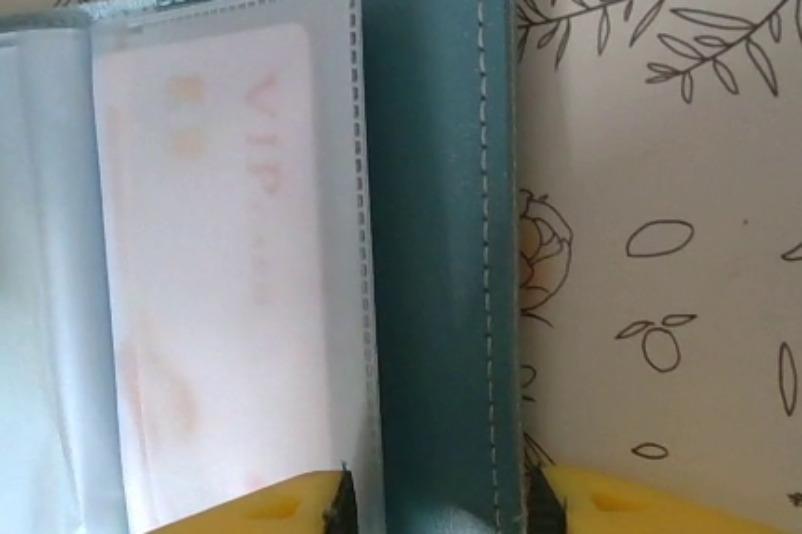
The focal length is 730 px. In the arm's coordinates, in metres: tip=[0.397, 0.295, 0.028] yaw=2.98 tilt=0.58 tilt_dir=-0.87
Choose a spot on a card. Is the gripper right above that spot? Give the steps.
Card: pixel (235, 263)
Where the gripper would land: (454, 491)
Offset right in the image ≈ -0.032 m
Offset up in the image ≈ 0.029 m
Image right, in the arm's axes = (cos(yaw), sin(yaw)) = (cos(2.98), sin(2.98)) = (-0.987, 0.161)
Image up, in the arm's axes = (-sin(yaw), cos(yaw)) = (-0.161, -0.987)
Move = offset right × image right + offset up × image up = -0.032 × (-0.987, 0.161) + 0.029 × (-0.161, -0.987) = (0.027, -0.034) m
Target = tip + move = (0.397, 0.295) + (0.027, -0.034) = (0.424, 0.261) m
Distance to move = √(0.027² + (-0.034)²) = 0.043 m
Lined up (within 0.02 m)? 0.043 ≥ 0.02, so no
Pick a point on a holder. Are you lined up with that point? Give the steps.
Holder: pixel (430, 151)
Where the gripper would land: (454, 491)
Offset right in the image ≈ -0.001 m
Offset up in the image ≈ 0.044 m
Image right, in the arm's axes = (cos(yaw), sin(yaw)) = (cos(2.98), sin(2.98)) = (-0.987, 0.161)
Image up, in the arm's axes = (-sin(yaw), cos(yaw)) = (-0.161, -0.987)
Move = offset right × image right + offset up × image up = -0.001 × (-0.987, 0.161) + 0.044 × (-0.161, -0.987) = (-0.006, -0.044) m
Target = tip + move = (0.397, 0.295) + (-0.006, -0.044) = (0.391, 0.251) m
Distance to move = √((-0.006)² + (-0.044)²) = 0.044 m
Lined up (within 0.02 m)? 0.044 ≥ 0.02, so no
